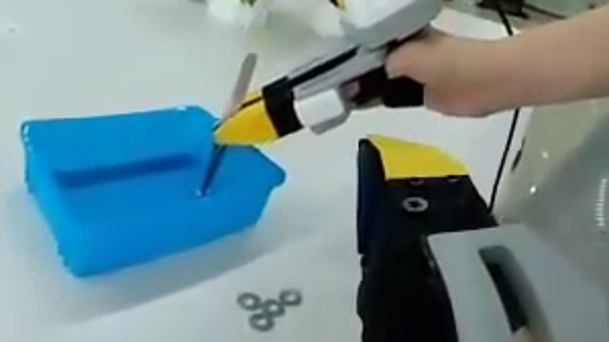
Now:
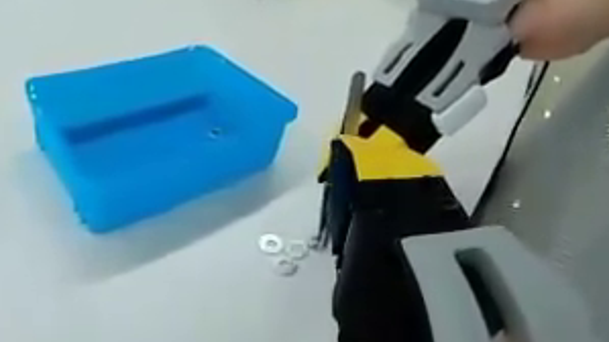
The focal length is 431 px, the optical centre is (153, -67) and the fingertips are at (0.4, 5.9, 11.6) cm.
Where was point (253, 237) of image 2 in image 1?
[232, 292]
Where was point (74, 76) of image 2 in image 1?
[68, 123]
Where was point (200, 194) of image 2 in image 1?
[182, 248]
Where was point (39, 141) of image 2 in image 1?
[28, 182]
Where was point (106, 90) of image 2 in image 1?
[98, 140]
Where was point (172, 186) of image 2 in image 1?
[157, 238]
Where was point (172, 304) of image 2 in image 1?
out of view
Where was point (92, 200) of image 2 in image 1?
[77, 244]
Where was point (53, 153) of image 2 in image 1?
[42, 195]
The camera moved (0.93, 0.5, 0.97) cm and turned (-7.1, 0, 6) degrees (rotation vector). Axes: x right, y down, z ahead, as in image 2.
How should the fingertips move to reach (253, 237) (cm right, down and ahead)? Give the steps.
In image 1: (232, 292)
Lens distortion: too large to triangulate
Estimated depth ≈ 22.0 cm
Right of the camera ≈ 6.4 cm
Down from the camera ≈ 19.4 cm
Offset = (right, down, depth) - fingertips = (6.4, 19.4, 22.0) - (0.4, 5.9, 11.6) = (6.0, 13.5, 10.4) cm
Between the fingers? no
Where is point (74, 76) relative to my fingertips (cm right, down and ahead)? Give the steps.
In image 1: (68, 123)
Lens distortion: large, but it mostly cancels out here
With the camera's turn undone = (68, 123) rotated by (7.1, 0, -6) degrees = (89, 70)
Parallax in x = 89 - 74 = 15 px
Pixels from centre = 89 - 153 = -64 px
Depth = (focal length × move right - pixels from centre × move ahead) / parallax = (431 × 0.93 - (-64) × 0.97) / 15 = (400.83 - (-62.08)) / 15 = 462.91 / 15 = 30.9 cm
Right of the camera ≈ -6.0 cm
Down from the camera ≈ 10.8 cm
Offset = (right, down, depth) - fingertips = (-6.0, 10.8, 30.9) - (0.4, 5.9, 11.6) = (-6.4, 4.9, 19.3) cm
Between the fingers? no
